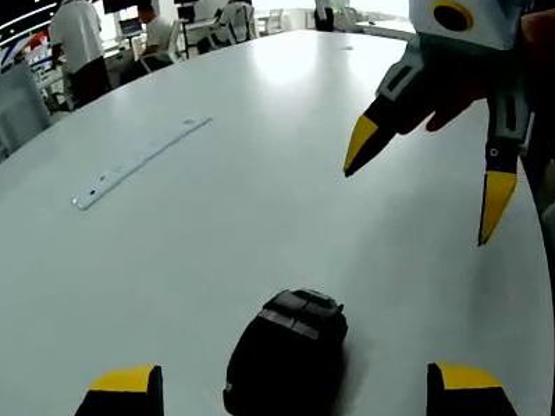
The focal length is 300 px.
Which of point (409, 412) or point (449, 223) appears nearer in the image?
point (409, 412)

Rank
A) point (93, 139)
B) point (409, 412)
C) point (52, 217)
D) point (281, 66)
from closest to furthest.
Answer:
1. point (409, 412)
2. point (52, 217)
3. point (93, 139)
4. point (281, 66)

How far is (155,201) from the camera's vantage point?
349mm

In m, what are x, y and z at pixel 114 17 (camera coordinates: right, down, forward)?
(-2.404, -2.739, 3.117)

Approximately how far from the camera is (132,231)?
309 millimetres

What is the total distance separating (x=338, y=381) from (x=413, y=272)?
12.2cm

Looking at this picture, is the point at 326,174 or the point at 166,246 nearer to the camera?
the point at 166,246

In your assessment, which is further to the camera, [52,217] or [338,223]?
[52,217]

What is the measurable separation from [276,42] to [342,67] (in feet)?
1.959

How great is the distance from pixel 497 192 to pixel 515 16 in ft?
0.393

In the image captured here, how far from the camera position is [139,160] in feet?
1.425

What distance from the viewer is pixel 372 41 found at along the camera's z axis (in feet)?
4.153

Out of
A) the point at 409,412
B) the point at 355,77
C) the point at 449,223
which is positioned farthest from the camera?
the point at 355,77

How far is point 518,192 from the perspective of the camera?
1.041 feet

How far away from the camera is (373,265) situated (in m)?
0.252

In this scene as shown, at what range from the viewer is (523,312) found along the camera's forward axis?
0.187 meters

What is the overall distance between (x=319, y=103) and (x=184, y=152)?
0.924 ft

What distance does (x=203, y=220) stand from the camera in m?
0.314

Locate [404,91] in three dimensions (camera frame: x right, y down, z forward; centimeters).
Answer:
(9.5, -9.2, 20.1)

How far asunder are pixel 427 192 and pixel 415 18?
227mm

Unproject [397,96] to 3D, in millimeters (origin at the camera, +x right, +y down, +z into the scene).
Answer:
(91, -88, 204)

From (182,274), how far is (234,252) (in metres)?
0.054

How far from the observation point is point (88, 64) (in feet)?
6.628
